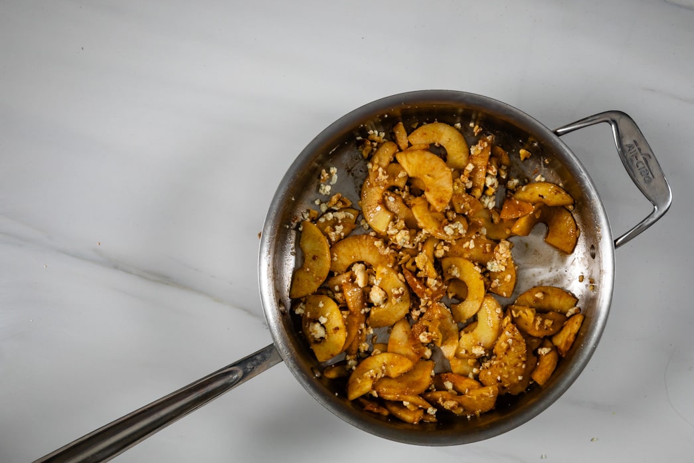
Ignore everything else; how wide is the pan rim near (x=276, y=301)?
The pan rim near (x=276, y=301) is approximately 27.2 centimetres in width.
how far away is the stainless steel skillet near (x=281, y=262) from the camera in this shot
The z-distance from the camera to the stainless steel skillet near (x=281, y=262) is 51.8 centimetres.
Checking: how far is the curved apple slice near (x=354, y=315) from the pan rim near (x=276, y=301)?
distance from the curved apple slice near (x=354, y=315) to the pan rim near (x=276, y=301) is roughly 6.2 centimetres
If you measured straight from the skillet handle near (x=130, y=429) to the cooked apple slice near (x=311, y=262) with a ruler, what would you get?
The cooked apple slice near (x=311, y=262) lies at a distance from the skillet handle near (x=130, y=429) of about 17.7 centimetres.
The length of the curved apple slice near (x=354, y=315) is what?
In real life, the curved apple slice near (x=354, y=315) is about 6.5 centimetres long.
